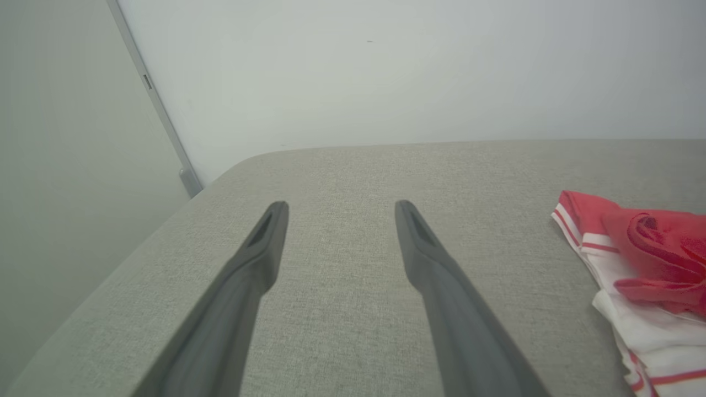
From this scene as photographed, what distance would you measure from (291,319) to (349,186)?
0.193m

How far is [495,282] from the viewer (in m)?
0.217

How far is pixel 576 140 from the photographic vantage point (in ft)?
1.341

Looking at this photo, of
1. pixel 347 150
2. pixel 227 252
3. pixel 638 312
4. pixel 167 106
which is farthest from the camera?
pixel 167 106

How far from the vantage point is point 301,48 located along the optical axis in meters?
0.616

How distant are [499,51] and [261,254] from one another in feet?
2.103

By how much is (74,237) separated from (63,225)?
35 mm

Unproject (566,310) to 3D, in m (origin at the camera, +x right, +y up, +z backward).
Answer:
(0.155, -0.089, -0.190)

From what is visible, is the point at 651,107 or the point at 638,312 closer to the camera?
the point at 638,312

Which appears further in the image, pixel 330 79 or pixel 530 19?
pixel 330 79

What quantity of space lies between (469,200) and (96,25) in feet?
2.835

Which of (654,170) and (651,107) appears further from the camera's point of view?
(651,107)

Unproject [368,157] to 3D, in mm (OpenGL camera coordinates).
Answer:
(27, 53, -455)

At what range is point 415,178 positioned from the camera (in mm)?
361

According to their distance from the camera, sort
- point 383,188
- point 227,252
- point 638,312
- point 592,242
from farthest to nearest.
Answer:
point 383,188 → point 227,252 → point 592,242 → point 638,312

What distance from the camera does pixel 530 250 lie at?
0.774 feet

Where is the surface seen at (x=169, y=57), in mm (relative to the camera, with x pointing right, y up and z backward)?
(-479, 343, -687)

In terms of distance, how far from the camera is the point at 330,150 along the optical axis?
0.512 metres

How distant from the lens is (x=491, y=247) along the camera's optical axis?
0.804 feet

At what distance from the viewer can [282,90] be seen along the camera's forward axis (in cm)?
68.0

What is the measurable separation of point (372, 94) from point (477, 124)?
0.256m

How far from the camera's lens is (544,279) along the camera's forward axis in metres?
0.212

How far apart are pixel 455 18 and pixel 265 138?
21.57 inches
